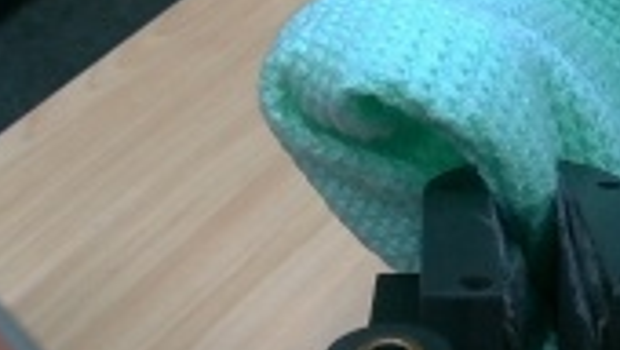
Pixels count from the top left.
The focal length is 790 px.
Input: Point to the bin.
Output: This photo doesn't show any bin.
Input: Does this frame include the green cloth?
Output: Yep
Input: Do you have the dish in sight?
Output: Nope
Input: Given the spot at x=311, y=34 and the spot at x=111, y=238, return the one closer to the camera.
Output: That would be the spot at x=311, y=34.
